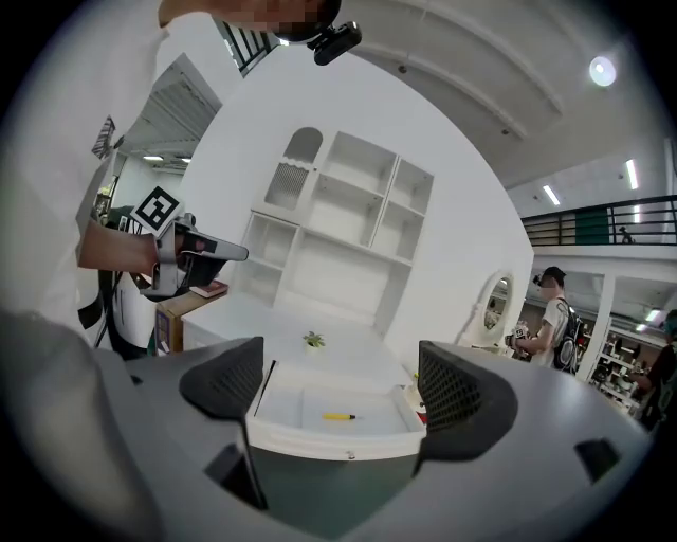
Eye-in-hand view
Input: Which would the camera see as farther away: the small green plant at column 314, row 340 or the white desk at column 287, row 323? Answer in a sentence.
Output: Seen from the camera, of the small green plant at column 314, row 340 and the white desk at column 287, row 323 the further one is the white desk.
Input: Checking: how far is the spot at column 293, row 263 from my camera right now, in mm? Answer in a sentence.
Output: The range from the camera to the spot at column 293, row 263 is 984mm.
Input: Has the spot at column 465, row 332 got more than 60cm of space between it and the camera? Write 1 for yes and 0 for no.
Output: 1
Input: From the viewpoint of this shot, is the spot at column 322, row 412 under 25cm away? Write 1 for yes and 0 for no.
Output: 0
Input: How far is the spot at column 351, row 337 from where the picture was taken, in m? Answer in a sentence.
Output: The camera sees the spot at column 351, row 337 at a depth of 0.867m.
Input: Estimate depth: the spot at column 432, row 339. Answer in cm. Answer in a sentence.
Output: Measured from the camera, the spot at column 432, row 339 is 118.9cm away.
